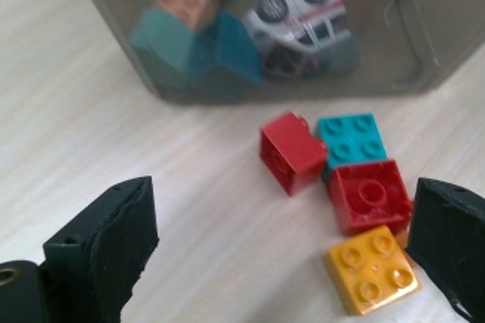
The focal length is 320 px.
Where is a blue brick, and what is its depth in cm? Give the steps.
Pixel: (350, 131)
Edges: (338, 116), (353, 163)
Span in pixels = √((353 - 338)² + (163 - 116)²) = 49 px
Physical span ≈ 2.7 cm
Distance = focal length × physical span / span in pixels = 320 × 2.7 / 49 = 17.6 cm
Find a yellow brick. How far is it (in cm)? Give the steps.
Pixel: (374, 279)
Edges: (354, 238), (386, 303)
Span in pixels = √((386 - 354)² + (303 - 238)²) = 72 px
Physical span ≈ 3.1 cm
Distance = focal length × physical span / span in pixels = 320 × 3.1 / 72 = 13.8 cm
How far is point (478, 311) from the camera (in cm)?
7.1
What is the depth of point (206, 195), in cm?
18.2
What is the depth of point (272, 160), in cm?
17.7
